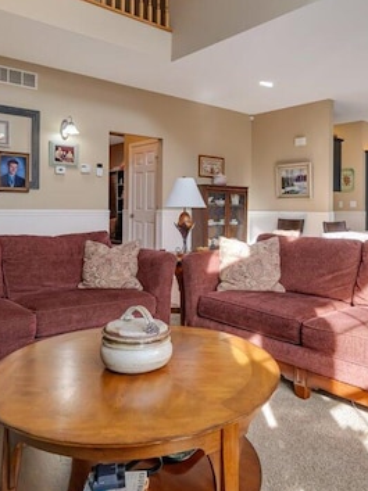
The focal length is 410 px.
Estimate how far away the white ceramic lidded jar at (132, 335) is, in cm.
146.6
